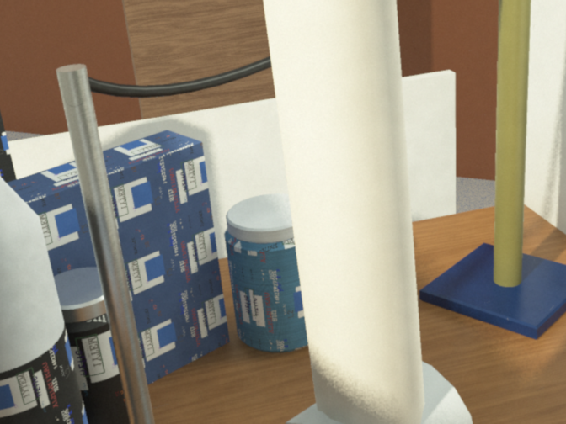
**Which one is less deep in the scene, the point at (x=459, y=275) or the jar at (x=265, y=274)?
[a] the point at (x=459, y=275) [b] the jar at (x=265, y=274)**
b

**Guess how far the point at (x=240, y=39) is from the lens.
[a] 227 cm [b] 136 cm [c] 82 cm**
a

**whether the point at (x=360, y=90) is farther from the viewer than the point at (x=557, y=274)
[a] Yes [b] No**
b

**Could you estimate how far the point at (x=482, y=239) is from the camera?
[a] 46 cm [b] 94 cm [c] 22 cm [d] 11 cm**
b

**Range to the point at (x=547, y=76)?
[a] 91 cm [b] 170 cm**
a

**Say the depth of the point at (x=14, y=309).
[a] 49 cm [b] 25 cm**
a

